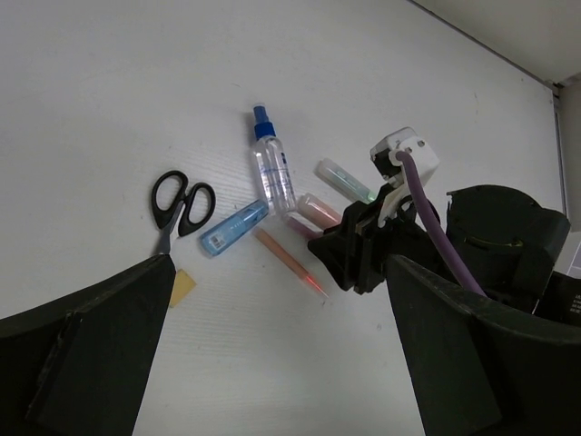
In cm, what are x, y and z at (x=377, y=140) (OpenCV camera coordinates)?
(11.9, -11.8, 50.5)

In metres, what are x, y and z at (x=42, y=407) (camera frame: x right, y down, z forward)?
(-0.053, 0.039, 0.074)

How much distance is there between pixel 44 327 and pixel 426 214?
8.59 inches

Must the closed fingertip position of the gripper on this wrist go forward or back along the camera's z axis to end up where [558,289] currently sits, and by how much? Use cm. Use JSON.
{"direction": "forward", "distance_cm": 11.0}

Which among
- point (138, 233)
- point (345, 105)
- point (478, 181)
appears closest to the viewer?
point (138, 233)

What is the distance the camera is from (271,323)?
389mm

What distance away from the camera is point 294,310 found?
404 millimetres

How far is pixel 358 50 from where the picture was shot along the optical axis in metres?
0.516

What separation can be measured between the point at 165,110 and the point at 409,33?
1.414 feet

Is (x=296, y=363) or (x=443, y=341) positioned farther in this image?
(x=296, y=363)

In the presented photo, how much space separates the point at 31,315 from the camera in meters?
0.084

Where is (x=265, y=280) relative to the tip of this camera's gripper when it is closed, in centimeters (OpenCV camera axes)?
(-2.5, 4.7, 24.4)

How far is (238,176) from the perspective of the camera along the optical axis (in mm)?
399

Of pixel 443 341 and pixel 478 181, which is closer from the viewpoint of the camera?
pixel 443 341

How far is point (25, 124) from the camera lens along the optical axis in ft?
1.024

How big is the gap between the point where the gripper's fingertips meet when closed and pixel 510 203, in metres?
0.180

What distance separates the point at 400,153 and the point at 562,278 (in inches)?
6.04

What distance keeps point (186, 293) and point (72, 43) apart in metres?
0.267

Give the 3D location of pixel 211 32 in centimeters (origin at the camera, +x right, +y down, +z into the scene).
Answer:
(-9.6, -22.2, 41.1)

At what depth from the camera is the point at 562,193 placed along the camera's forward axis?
730 millimetres

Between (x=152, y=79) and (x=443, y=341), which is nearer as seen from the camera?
(x=443, y=341)

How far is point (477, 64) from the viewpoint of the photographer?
654 millimetres

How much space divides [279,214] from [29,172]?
0.789 ft

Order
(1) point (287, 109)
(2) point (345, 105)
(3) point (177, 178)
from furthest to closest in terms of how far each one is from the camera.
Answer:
1. (2) point (345, 105)
2. (1) point (287, 109)
3. (3) point (177, 178)

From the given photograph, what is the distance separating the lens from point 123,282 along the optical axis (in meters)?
0.110

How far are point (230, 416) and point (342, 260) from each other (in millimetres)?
194

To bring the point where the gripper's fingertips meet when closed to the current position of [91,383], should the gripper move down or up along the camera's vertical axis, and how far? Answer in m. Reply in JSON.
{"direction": "down", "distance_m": 0.025}
